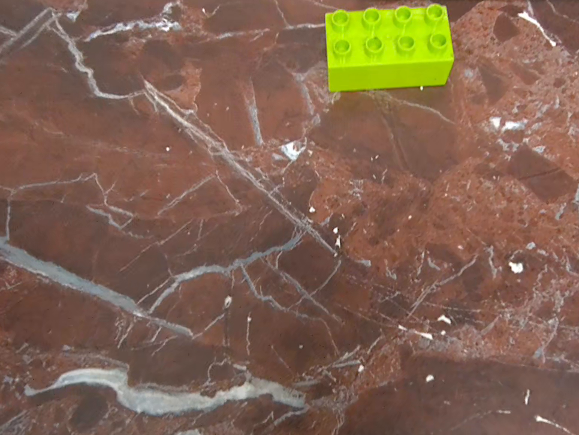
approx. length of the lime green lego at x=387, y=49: 2.4 inches
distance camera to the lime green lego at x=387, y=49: 8.0 inches
